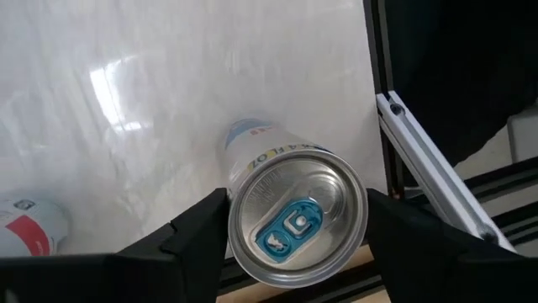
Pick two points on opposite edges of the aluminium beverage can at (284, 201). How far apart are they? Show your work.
True size ~ 4.8 cm
Endpoints: (230, 207), (364, 194)
Apparent size = sqrt((364 - 230)**2 + (207 - 194)**2) = 135 px
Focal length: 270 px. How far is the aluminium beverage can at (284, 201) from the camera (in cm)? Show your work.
Depth = focal length * true size / apparent size = 270 * 4.8 / 135 = 9.6 cm
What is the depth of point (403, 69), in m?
0.27
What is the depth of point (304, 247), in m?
0.10
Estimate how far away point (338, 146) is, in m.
0.27
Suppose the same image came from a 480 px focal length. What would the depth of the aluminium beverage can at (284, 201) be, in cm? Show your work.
Depth = focal length * true size / apparent size = 480 * 4.8 / 135 = 17.1 cm
